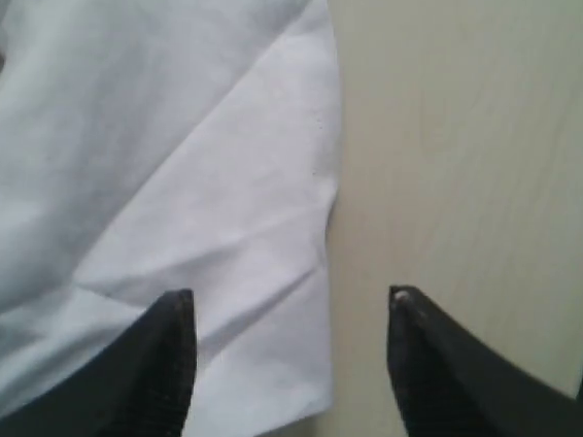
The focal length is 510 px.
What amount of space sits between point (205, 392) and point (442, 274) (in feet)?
0.33

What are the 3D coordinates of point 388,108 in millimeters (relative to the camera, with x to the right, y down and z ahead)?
(36, -40, 184)

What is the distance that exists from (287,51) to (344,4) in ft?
0.09

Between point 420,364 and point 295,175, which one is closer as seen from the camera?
point 420,364

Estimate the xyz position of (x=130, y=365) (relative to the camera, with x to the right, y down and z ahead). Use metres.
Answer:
(-0.026, 0.024, 0.084)

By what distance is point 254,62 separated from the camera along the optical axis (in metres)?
0.18

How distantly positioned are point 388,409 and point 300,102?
0.400ft

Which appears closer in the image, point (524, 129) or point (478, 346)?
point (478, 346)

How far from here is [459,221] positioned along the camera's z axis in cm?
19.0

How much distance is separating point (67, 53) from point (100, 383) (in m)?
0.14

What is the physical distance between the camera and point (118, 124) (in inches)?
7.33

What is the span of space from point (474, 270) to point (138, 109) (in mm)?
138

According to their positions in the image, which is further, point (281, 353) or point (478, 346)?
point (281, 353)

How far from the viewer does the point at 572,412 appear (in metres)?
0.07

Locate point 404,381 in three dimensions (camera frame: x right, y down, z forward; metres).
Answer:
(0.023, 0.034, 0.108)

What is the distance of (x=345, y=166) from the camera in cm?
18.8

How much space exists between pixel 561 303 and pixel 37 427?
7.21 inches

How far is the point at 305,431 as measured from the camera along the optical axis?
0.671 ft

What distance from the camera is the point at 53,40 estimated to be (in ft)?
0.59

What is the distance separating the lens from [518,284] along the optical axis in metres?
0.19

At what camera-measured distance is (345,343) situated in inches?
7.80
